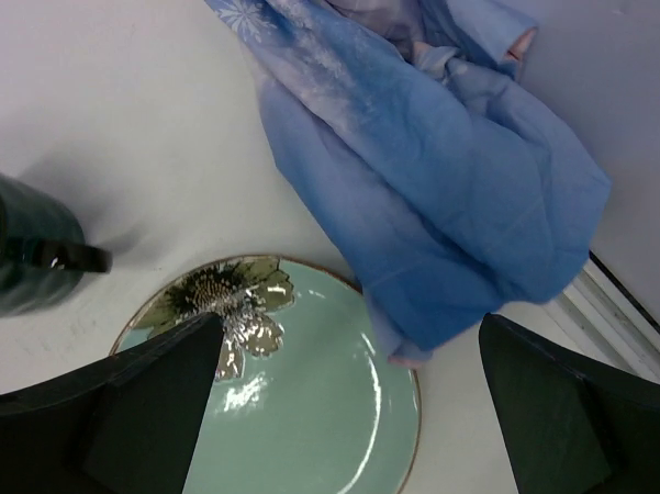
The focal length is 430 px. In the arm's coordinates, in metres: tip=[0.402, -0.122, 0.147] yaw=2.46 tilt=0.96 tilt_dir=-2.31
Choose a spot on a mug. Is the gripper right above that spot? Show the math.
Mug: at (33, 259)
Going straight down, the gripper lands at: (335, 314)
Offset right in the picture ≈ -0.155 m
Offset up in the picture ≈ 0.030 m
Picture right, in the arm's axes = (cos(yaw), sin(yaw)) = (cos(2.46), sin(2.46)) = (-0.777, 0.630)
Picture up, in the arm's axes = (-sin(yaw), cos(yaw)) = (-0.630, -0.777)
Move = offset right · picture right + offset up · picture up = -0.155 · (-0.777, 0.630) + 0.030 · (-0.630, -0.777) = (0.102, -0.121) m
Goal = tip + move = (0.402, -0.122) + (0.102, -0.121) = (0.504, -0.243) m
Distance to move = √(0.102² + (-0.121)²) = 0.158 m
Lined up (within 0.02 m)? 0.158 ≥ 0.02, so no
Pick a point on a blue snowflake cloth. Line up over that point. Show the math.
Blue snowflake cloth: at (439, 187)
Going straight down, the gripper lands at: (335, 314)
Offset right in the picture ≈ 0.059 m
Offset up in the picture ≈ 0.073 m
Picture right, in the arm's axes = (cos(yaw), sin(yaw)) = (cos(2.46), sin(2.46)) = (-0.777, 0.630)
Picture up, in the arm's axes = (-sin(yaw), cos(yaw)) = (-0.630, -0.777)
Move = offset right · picture right + offset up · picture up = 0.059 · (-0.777, 0.630) + 0.073 · (-0.630, -0.777) = (-0.092, -0.020) m
Goal = tip + move = (0.402, -0.122) + (-0.092, -0.020) = (0.310, -0.142) m
Distance to move = √((-0.092)² + (-0.020)²) = 0.094 m
Lined up to begin with (within 0.02 m)? 0.094 ≥ 0.02, so no
